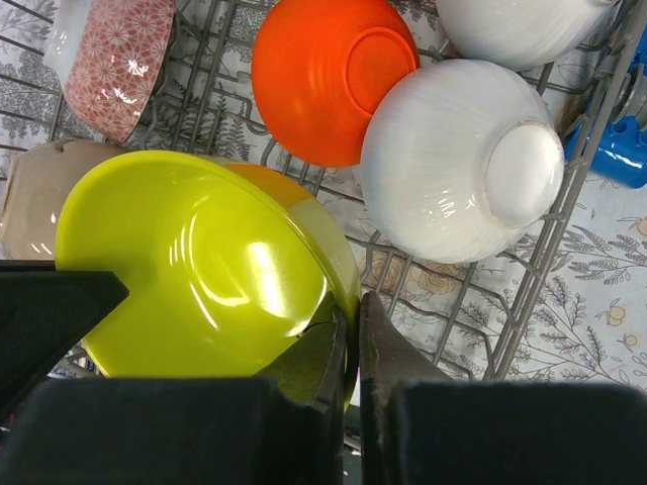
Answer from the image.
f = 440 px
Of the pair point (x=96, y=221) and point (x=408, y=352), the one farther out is point (x=96, y=221).
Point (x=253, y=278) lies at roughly 0.18 m from the camera.
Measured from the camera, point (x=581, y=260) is 0.28 m away.
